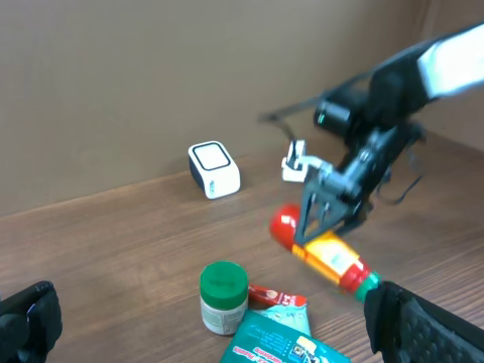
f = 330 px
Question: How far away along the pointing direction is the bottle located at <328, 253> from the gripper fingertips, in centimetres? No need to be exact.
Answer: 26 cm

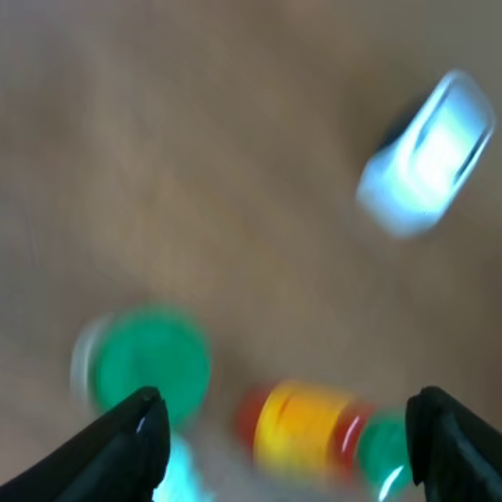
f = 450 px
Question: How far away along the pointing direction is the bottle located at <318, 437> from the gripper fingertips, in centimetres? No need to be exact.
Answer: 14 cm

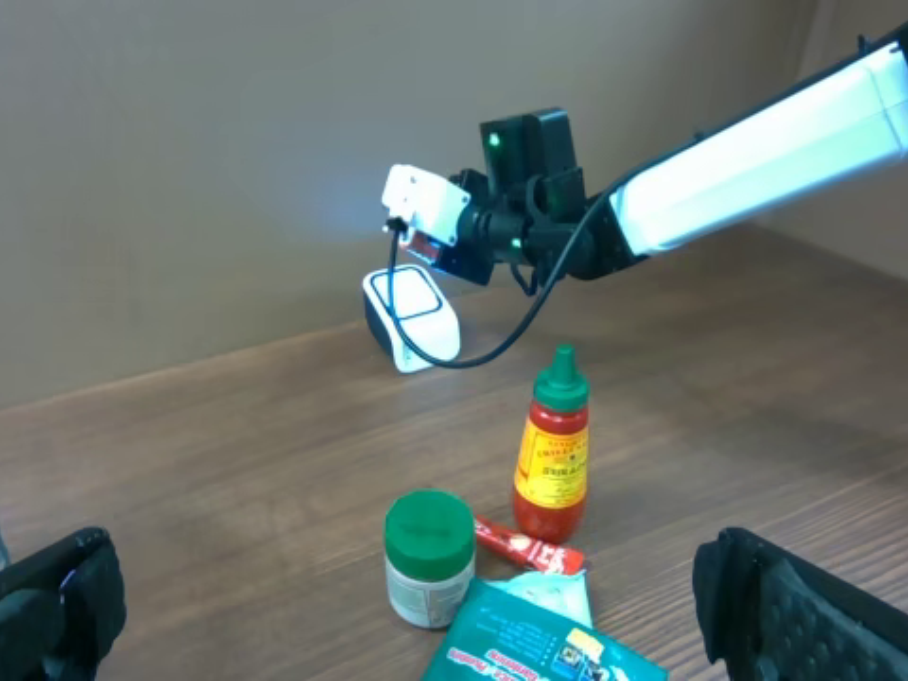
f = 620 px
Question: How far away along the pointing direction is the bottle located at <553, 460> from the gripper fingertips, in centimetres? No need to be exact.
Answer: 31 cm

